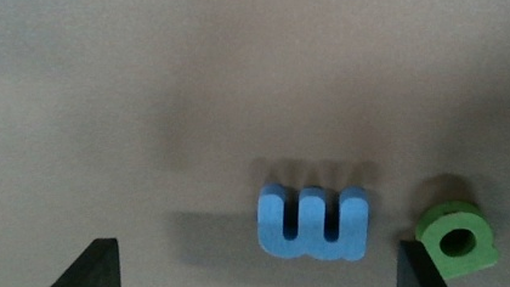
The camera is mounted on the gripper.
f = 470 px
Tell the distance of the fingers tips to the blue letter located at (312, 220). Answer in cm.
approximately 2.7 cm
